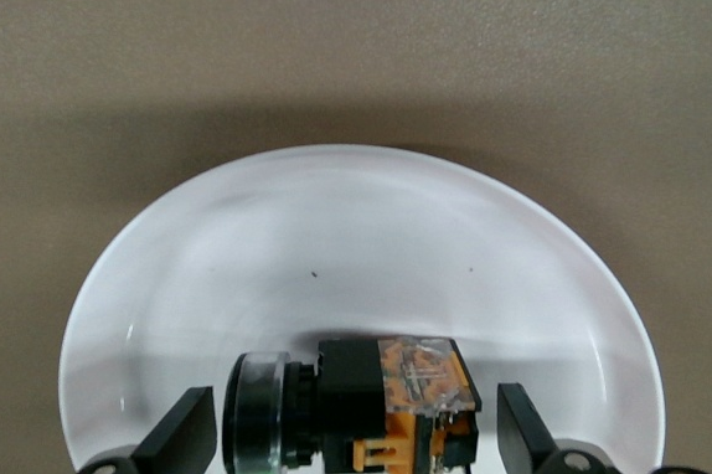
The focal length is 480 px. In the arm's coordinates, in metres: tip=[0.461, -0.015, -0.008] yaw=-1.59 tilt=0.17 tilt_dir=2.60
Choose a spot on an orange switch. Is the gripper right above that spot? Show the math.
Orange switch: pixel (354, 410)
Spot straight below the gripper: (355, 393)
Error right in the picture ≈ 0.005 m
Error up in the picture ≈ 0.019 m, ignoring height (the point only appears below the landing spot because of the viewpoint)
Picture right, in the arm's axes = (cos(yaw), sin(yaw)) = (cos(-1.59), sin(-1.59)) = (-0.019, -1.000)
Picture up, in the arm's axes = (-sin(yaw), cos(yaw)) = (1.000, -0.019)
Move = error right * picture right + error up * picture up = 0.005 * (-0.019, -1.000) + 0.019 * (1.000, -0.019) = (0.019, -0.005) m
Target = tip + move = (0.461, -0.015) + (0.019, -0.005) = (0.480, -0.020) m
Distance to move = sqrt(0.019^2 + (-0.005)^2) = 0.01965 m
Lined up (within 0.02 m)? 0.01965 < 0.02, so yes
